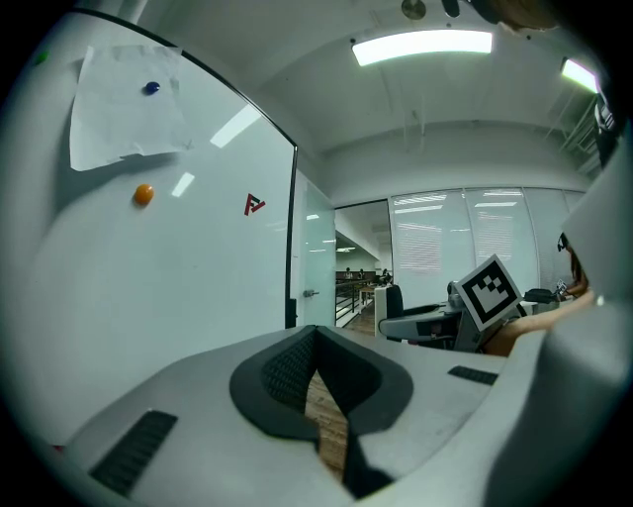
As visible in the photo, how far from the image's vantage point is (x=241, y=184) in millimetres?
316

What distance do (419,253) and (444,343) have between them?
2225 millimetres

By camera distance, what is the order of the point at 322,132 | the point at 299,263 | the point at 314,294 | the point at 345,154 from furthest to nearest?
the point at 345,154, the point at 322,132, the point at 314,294, the point at 299,263

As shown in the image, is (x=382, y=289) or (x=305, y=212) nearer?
(x=382, y=289)

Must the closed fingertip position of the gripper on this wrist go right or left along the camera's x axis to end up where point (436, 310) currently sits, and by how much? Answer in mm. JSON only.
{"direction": "right", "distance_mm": 167}

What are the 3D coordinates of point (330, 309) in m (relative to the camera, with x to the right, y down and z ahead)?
(0.232, 0.906, 2.335)

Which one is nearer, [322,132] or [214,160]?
[214,160]

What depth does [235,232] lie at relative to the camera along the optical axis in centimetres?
30.5

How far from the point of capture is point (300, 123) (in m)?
1.967

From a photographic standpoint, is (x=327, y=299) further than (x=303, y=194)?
Yes

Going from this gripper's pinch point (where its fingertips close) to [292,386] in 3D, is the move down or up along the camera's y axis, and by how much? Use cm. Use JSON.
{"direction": "down", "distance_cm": 2.6}

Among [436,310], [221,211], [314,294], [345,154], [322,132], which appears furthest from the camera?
[345,154]

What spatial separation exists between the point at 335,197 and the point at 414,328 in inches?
106.72

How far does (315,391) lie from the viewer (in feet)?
4.358

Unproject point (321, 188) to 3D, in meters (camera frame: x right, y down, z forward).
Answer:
(0.105, -1.262, 2.765)

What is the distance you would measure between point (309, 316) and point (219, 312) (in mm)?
1680

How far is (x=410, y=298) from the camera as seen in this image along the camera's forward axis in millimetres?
1946

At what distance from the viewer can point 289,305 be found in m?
0.449

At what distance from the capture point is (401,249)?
206.0cm

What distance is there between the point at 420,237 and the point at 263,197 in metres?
2.284

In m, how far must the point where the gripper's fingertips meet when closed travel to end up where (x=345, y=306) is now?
3.843

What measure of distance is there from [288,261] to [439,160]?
8.995 feet

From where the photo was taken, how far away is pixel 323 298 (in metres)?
2.152

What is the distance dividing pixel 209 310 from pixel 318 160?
306.7cm

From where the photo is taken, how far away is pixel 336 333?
93 millimetres

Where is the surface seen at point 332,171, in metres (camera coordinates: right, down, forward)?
(0.313, -1.576, 2.662)

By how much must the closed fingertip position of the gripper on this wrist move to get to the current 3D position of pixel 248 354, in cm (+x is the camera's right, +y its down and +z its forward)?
(-4.3, -0.1, -4.5)
